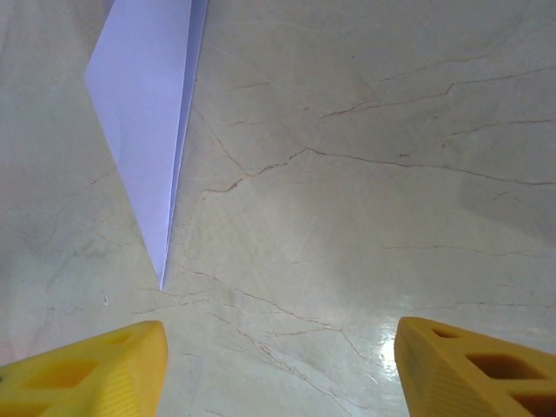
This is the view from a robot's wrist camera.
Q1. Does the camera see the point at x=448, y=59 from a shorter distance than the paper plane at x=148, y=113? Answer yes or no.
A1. yes

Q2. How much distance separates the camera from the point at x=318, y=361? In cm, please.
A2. around 17.1 centimetres

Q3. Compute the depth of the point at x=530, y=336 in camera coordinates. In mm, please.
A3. around 122 millimetres

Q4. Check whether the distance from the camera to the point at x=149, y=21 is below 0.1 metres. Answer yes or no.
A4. no

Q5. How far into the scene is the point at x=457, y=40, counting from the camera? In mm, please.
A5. around 119 millimetres

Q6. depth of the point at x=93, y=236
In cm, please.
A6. around 25.7 centimetres

